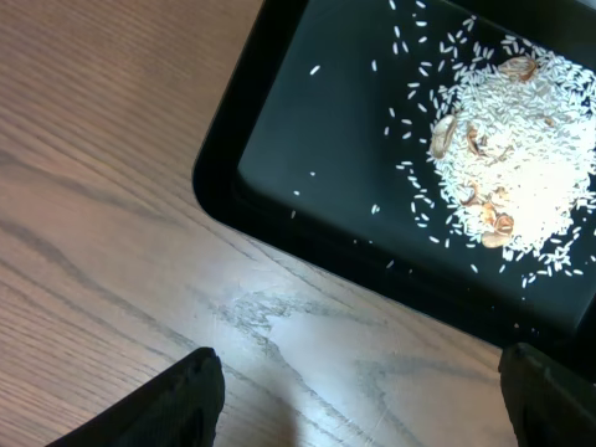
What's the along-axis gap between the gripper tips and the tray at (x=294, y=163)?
174 millimeters
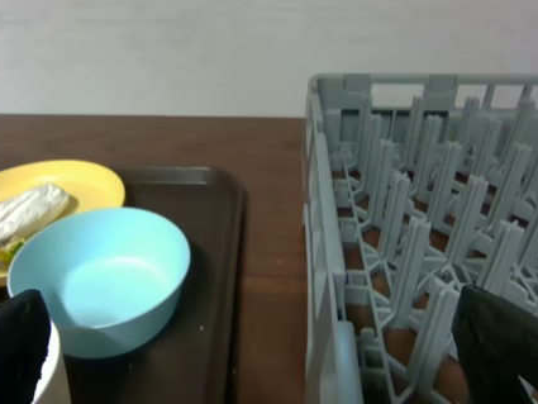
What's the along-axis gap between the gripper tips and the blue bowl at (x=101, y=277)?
182 millimeters
